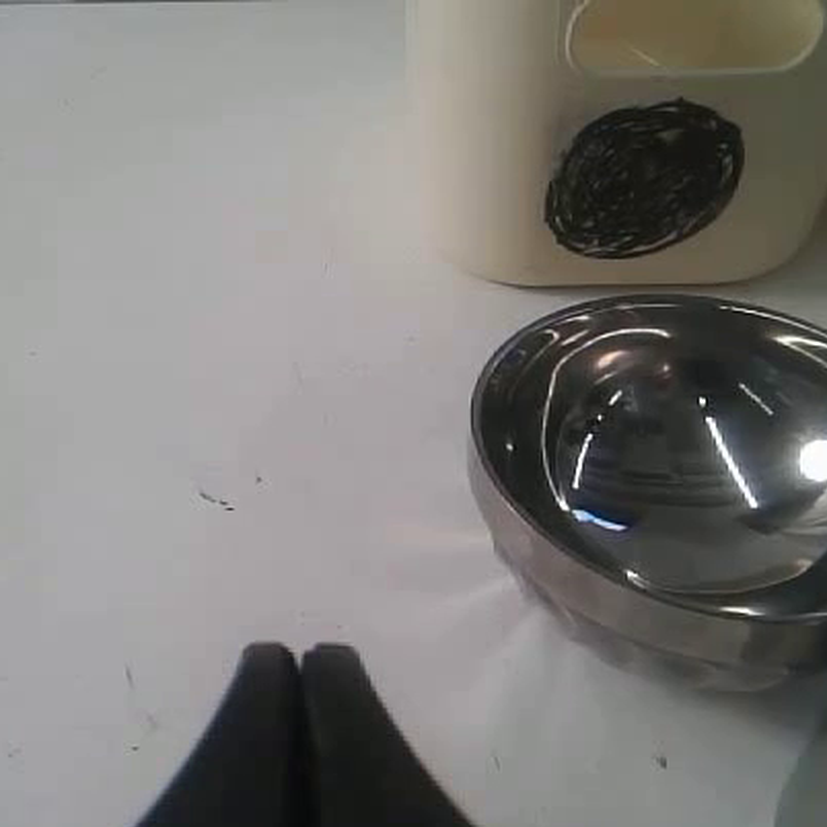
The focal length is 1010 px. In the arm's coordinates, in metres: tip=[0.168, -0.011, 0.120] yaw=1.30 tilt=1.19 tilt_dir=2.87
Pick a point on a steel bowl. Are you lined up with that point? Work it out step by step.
Steel bowl: at (700, 484)
Where the gripper would land, going straight down: below the image
Gap right in the image ≈ 0.106 m
Gap up in the image ≈ 0.122 m
Image right, in the arm's axes = (cos(yaw), sin(yaw)) = (cos(1.30), sin(1.30)) = (0.267, 0.964)
Image up, in the arm's axes = (-sin(yaw), cos(yaw)) = (-0.964, 0.267)
Move = gap right × image right + gap up × image up = 0.106 × (0.267, 0.964) + 0.122 × (-0.964, 0.267) = (-0.089, 0.135) m
Goal = tip + move = (0.168, -0.011) + (-0.089, 0.135) = (0.079, 0.124) m
Distance to move = √((-0.089)² + 0.135²) = 0.162 m
Lined up (within 0.02 m)? 0.162 ≥ 0.02, so no
